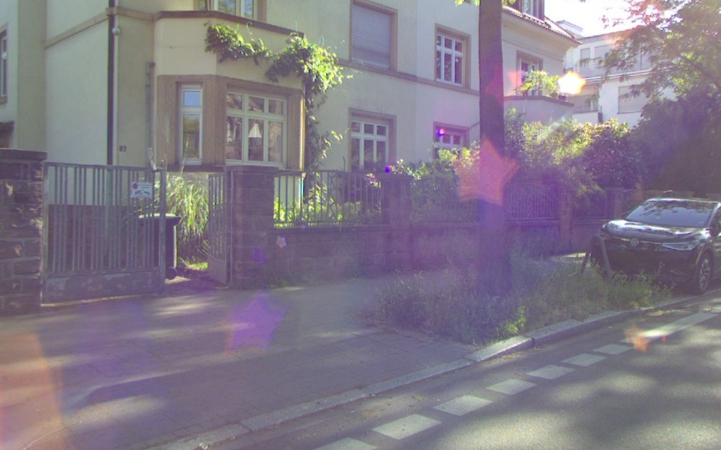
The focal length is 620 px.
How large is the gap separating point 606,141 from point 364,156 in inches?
456

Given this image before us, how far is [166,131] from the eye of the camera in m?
12.2

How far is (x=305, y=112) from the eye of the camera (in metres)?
15.8

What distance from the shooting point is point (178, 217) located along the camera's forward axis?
10.3 metres

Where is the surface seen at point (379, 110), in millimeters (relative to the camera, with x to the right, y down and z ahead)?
(536, -3313, 18645)

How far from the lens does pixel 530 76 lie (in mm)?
23682

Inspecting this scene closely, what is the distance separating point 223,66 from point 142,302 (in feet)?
22.8

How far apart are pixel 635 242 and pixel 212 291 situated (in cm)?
739

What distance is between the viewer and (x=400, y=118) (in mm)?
19364

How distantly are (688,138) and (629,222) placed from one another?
1768 centimetres

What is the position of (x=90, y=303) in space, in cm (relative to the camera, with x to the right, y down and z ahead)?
(-336, 94, 758)

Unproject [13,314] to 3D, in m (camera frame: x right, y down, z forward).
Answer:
(-3.90, 0.96, 6.80)

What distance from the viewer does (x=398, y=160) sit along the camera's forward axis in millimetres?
18395

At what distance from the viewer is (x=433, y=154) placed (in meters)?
20.6

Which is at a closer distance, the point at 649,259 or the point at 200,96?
the point at 649,259

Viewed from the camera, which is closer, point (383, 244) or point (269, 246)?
point (269, 246)

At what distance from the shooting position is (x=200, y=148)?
13.2 m

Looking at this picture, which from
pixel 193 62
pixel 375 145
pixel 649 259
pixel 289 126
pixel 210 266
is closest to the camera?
pixel 210 266

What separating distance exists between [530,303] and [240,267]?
4.14 m

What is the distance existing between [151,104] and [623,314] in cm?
1006

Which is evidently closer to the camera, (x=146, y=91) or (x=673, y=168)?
(x=146, y=91)

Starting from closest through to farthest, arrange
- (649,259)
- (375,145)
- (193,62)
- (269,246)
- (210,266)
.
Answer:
(269,246)
(210,266)
(649,259)
(193,62)
(375,145)

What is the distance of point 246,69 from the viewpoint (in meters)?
13.6
